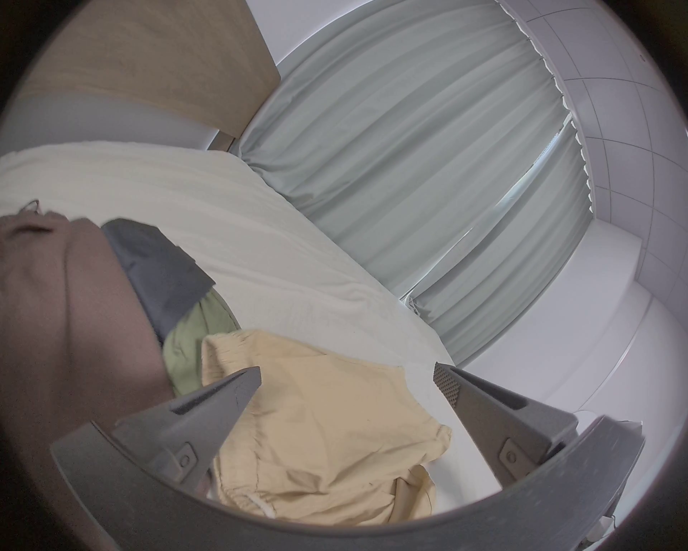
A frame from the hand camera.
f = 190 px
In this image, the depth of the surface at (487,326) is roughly 152.5 centimeters.
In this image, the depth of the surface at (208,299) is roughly 17.8 centimeters.
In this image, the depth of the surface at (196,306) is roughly 15.7 centimeters.
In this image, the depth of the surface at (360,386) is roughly 29.0 centimeters.
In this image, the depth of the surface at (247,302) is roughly 26.0 centimeters.
